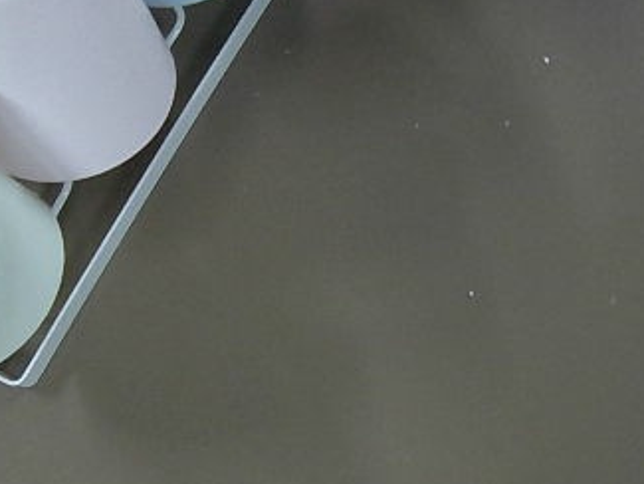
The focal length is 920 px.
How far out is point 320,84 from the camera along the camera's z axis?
0.409 m

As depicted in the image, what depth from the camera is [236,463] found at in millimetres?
377

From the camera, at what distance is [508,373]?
1.234ft

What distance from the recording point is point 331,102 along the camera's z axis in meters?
0.407

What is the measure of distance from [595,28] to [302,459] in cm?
22.6

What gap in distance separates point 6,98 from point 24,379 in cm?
14.8

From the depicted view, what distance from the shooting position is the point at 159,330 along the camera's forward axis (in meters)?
0.391

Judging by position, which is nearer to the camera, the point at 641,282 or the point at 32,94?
the point at 32,94

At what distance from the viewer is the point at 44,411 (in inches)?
15.24

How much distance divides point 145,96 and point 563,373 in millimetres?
199

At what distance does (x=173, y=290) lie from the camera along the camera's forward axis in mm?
394

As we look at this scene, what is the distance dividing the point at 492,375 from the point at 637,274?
7.5 cm

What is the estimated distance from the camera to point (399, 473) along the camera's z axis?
37.1 cm

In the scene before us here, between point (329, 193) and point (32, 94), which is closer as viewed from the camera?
point (32, 94)

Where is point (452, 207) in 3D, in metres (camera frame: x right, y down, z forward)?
(0.056, -0.015, 0.393)

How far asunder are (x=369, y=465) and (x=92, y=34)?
7.81 inches

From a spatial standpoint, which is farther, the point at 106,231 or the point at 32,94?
the point at 106,231

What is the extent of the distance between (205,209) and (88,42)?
0.432 feet

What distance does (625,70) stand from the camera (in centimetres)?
40.0

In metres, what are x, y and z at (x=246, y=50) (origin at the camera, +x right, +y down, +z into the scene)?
(-0.033, -0.084, 0.415)

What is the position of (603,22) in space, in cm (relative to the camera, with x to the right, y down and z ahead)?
(12.5, -9.7, 40.6)
